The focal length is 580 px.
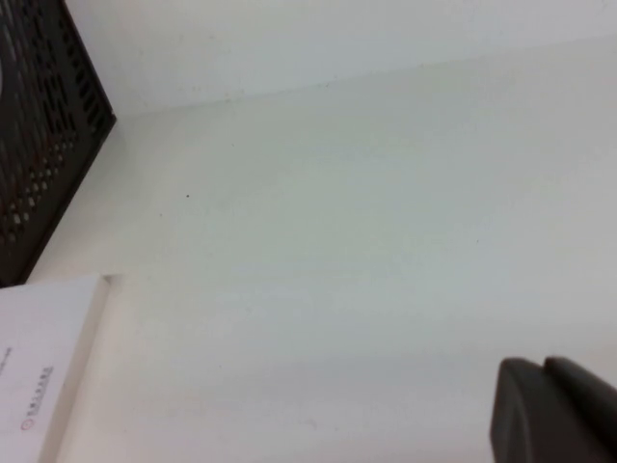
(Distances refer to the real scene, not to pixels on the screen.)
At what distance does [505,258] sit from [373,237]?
8.4cm

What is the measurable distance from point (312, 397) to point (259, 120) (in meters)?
0.312

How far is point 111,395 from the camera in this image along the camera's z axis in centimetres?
32.7

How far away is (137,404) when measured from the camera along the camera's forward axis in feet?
1.047

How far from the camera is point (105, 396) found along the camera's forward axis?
327 mm

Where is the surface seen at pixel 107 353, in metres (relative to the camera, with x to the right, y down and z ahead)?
(-0.117, 0.069, 0.352)

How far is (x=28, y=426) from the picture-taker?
0.311 m

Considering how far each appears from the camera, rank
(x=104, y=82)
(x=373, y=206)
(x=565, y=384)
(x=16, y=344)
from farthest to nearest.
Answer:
(x=104, y=82), (x=373, y=206), (x=16, y=344), (x=565, y=384)

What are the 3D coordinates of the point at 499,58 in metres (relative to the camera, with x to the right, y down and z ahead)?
(0.185, -0.168, 0.542)

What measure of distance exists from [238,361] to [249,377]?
0.014 metres

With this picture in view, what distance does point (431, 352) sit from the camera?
0.311m

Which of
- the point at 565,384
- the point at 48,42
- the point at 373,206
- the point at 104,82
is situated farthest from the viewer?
the point at 104,82

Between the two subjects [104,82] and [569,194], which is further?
[104,82]

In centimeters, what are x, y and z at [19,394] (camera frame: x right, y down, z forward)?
(-15.8, 8.7, 32.9)

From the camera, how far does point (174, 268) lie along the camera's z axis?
0.401m

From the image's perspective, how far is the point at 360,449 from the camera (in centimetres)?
27.8

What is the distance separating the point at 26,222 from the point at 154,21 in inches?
8.74

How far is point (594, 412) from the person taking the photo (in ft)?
0.301

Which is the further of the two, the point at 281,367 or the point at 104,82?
the point at 104,82

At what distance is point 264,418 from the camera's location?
29.9cm

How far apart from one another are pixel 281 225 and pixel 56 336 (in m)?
0.163

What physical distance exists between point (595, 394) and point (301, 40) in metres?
0.497

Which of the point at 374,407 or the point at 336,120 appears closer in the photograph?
the point at 374,407
